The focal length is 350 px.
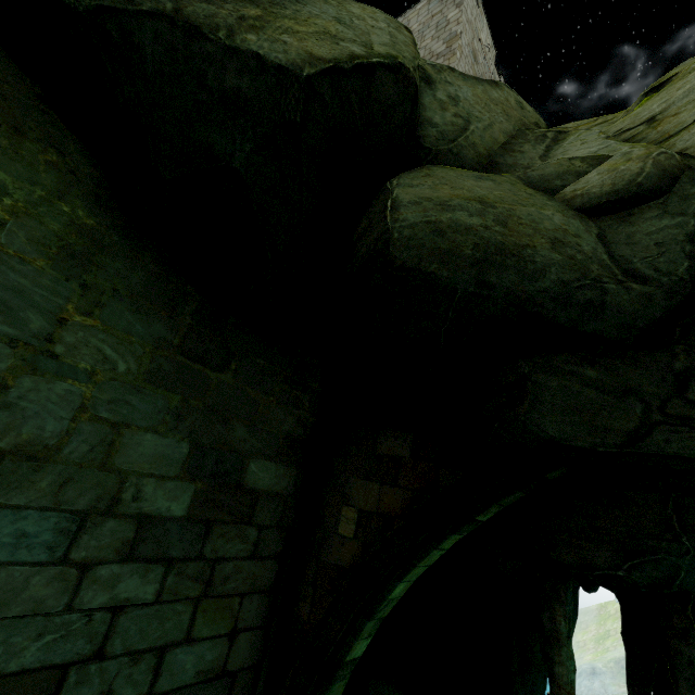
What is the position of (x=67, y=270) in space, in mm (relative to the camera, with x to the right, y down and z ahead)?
(-2782, -762, 3457)

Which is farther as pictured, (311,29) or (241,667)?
(241,667)

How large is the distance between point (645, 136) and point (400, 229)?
3.87 m

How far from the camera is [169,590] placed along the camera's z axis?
3965 mm

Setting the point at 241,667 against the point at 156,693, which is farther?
the point at 241,667

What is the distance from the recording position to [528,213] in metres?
3.45

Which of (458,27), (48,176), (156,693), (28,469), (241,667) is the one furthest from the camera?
(458,27)

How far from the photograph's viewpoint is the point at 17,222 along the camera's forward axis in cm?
319

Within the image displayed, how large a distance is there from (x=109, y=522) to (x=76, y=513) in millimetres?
332

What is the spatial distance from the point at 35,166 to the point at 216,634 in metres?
5.59

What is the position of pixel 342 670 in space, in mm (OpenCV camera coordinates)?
(-64, 4242, 4562)

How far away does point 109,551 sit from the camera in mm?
3541

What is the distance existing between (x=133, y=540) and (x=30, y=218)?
133 inches

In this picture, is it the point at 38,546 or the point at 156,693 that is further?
the point at 156,693

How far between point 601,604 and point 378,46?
107 metres

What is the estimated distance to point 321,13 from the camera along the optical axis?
3389 millimetres

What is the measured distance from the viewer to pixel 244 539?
4770 mm

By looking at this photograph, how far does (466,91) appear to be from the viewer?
14.8 feet

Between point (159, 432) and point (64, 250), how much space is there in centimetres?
212

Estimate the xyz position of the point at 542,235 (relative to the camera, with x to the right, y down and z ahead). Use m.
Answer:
(1.89, -1.09, 3.37)

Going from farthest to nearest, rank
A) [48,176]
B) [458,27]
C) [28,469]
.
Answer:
[458,27], [48,176], [28,469]

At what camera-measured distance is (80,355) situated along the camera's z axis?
3.48 m

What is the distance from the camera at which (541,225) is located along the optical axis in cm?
342
